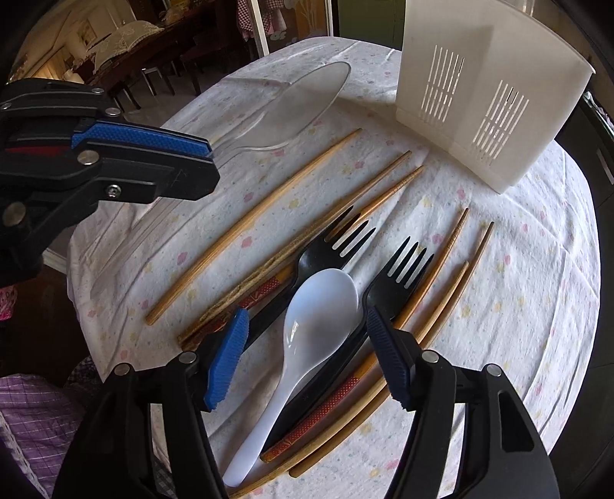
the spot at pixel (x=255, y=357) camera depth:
5.3 inches
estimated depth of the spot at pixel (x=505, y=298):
5.0 inches
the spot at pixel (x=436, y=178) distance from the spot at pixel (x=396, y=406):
6.7 inches
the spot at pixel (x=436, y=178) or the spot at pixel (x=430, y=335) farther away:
the spot at pixel (x=436, y=178)
